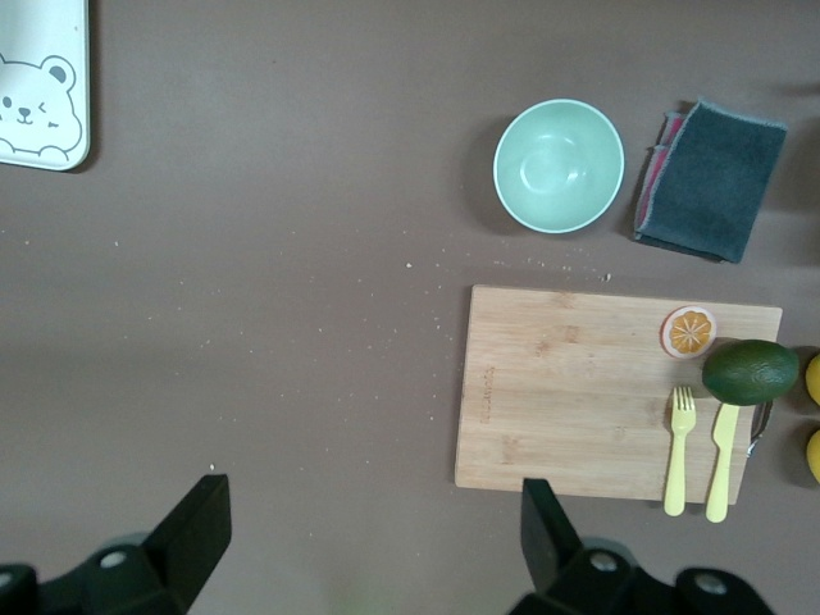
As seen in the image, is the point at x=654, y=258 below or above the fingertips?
Above.
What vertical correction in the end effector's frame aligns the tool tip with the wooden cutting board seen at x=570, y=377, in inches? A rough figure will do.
2 inches down.
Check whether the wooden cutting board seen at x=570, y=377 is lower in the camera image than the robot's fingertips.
No.
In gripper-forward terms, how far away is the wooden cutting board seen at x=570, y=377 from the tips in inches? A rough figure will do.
15 inches.
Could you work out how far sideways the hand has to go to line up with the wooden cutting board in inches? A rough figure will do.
7 inches to the right.
